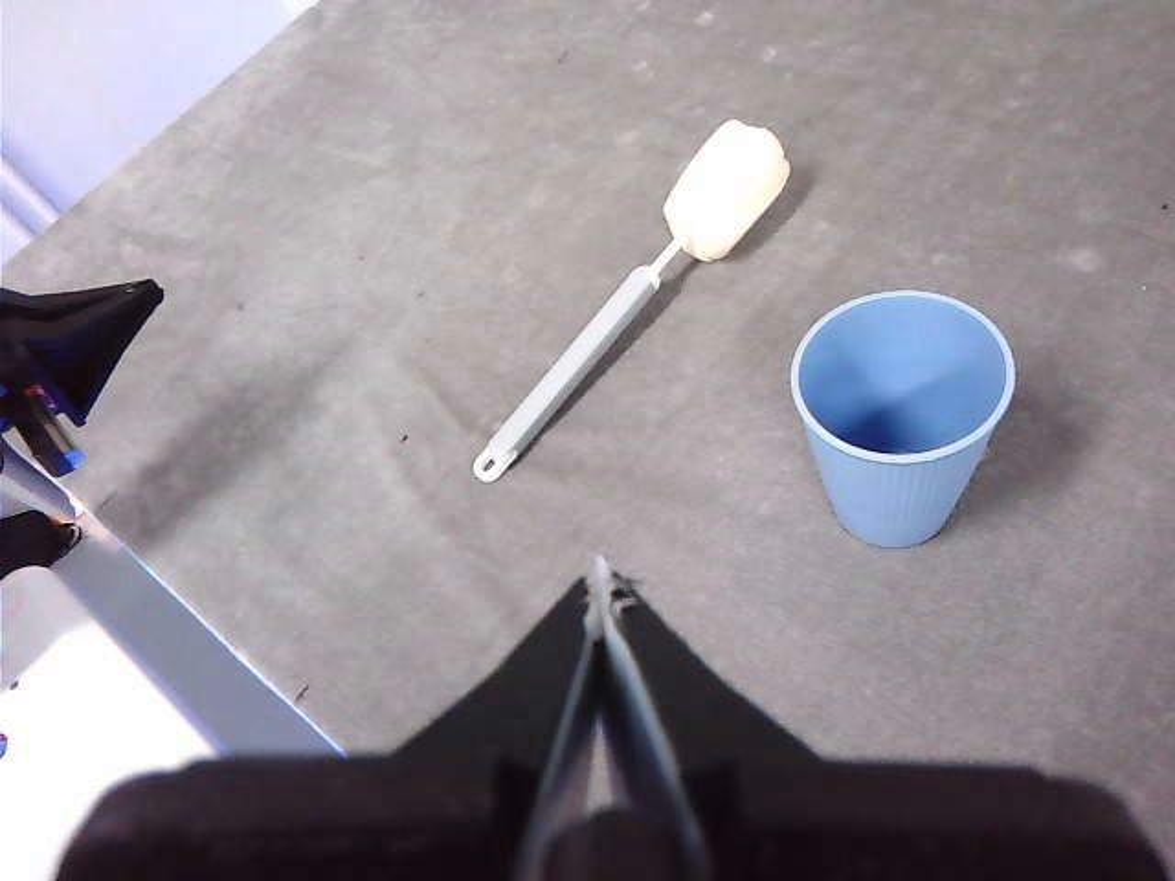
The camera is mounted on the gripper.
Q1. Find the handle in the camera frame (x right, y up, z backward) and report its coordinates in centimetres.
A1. (-4.8, 0.4, -48.5)

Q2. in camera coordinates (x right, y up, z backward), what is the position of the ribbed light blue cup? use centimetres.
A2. (13.8, 2.9, -37.9)

